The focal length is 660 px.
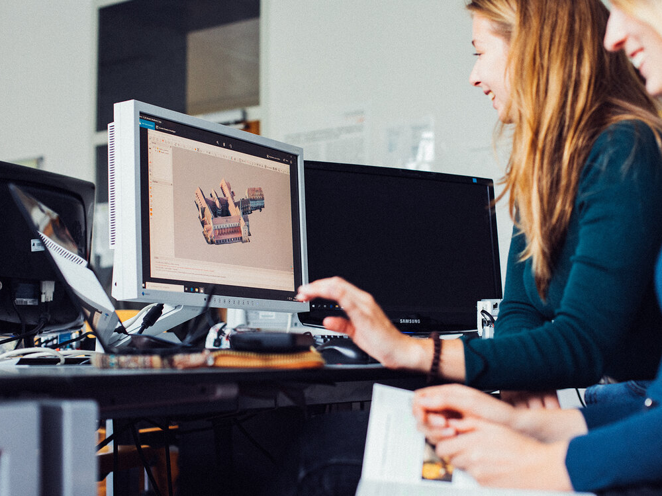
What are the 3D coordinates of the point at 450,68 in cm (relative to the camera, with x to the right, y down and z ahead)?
(54, -81, 294)

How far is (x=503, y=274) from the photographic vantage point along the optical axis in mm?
2417

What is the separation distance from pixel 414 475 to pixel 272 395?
8.2 inches

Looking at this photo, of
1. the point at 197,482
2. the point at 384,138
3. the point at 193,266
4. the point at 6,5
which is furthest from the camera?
the point at 6,5

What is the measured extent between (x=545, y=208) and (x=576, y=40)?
286 mm

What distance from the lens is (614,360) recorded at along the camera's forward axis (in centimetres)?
94

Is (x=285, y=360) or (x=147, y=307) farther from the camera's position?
(x=147, y=307)

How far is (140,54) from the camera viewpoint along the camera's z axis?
413 cm

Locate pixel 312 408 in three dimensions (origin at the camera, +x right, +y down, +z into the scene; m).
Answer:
(-0.03, 0.29, 1.20)

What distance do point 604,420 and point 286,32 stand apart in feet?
9.91

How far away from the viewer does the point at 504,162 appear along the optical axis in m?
2.64

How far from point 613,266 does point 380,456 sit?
1.25ft

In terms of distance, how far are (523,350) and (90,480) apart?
21.1 inches

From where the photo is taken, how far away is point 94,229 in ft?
12.6

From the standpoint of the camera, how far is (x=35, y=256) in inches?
54.8

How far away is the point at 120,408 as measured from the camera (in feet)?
2.26

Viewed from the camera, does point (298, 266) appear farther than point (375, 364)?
Yes

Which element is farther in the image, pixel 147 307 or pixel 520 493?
pixel 147 307

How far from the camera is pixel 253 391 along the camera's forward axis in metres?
0.77

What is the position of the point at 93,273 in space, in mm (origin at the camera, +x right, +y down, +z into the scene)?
(-395, 42, 1107)

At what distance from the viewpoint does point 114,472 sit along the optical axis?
1.77m

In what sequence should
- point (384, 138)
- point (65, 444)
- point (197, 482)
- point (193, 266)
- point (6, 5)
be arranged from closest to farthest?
point (65, 444) < point (193, 266) < point (197, 482) < point (384, 138) < point (6, 5)

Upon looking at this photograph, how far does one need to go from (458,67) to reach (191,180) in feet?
6.48
